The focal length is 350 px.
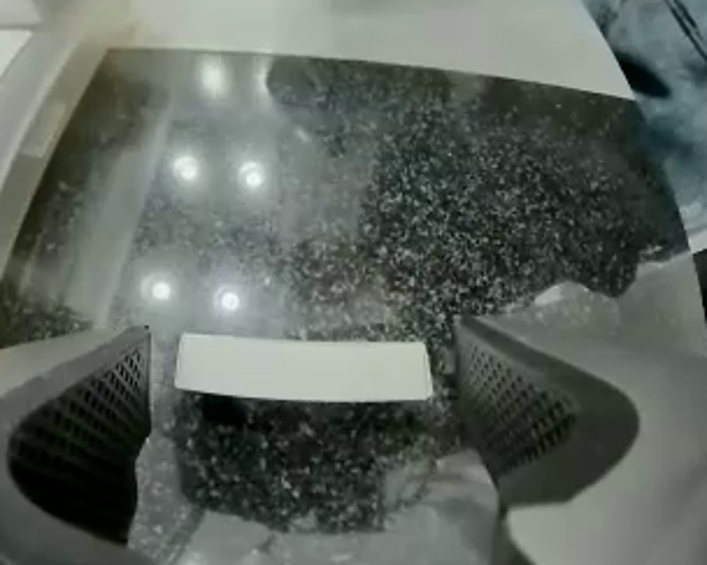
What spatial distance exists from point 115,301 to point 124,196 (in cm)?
4.4

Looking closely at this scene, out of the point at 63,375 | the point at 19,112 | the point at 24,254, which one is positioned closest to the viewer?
the point at 63,375

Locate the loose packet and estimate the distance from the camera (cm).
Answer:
(303, 368), 10.4 cm

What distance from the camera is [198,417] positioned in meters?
0.119

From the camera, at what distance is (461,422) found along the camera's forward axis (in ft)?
0.436

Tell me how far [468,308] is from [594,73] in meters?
0.181

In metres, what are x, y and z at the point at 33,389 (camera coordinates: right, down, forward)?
(-0.053, 0.023, 0.049)

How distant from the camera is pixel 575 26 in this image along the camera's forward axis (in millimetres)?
189

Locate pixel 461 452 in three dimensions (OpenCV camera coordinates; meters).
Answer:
(0.039, 0.062, 0.131)

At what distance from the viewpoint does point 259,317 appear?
128 millimetres

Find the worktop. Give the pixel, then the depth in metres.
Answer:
(452, 170), 0.151 metres

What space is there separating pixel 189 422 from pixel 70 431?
6.3cm

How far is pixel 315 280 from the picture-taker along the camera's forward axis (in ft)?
0.438

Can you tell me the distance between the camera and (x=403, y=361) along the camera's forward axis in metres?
0.108

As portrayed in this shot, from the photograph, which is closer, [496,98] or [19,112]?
[19,112]

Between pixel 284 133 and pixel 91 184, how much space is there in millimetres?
91

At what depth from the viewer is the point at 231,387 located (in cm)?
9.9

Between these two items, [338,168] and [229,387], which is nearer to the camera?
[229,387]

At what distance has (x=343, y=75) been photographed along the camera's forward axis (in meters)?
0.153
